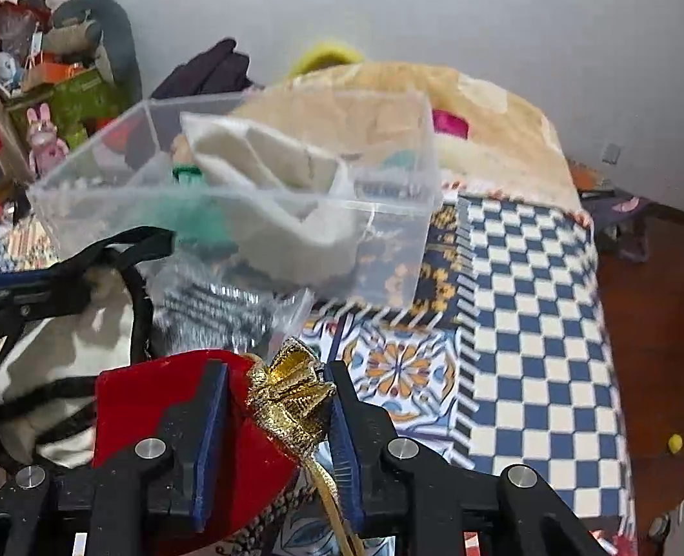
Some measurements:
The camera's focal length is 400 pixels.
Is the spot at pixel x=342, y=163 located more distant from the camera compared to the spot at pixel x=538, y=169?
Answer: Nope.
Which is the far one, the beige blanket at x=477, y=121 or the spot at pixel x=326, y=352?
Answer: The beige blanket at x=477, y=121.
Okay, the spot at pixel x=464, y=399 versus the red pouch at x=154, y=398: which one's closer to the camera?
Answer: The red pouch at x=154, y=398.
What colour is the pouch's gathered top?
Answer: The gathered top is shiny gold.
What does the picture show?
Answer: A gripper holds a red pouch by its gold top over a patterned bed, with a clear plastic bin and other items nearby.
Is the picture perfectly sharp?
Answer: No, somewhat soft and grainy.
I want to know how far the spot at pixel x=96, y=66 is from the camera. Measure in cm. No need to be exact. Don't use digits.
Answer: One hundred thirty-two centimetres.
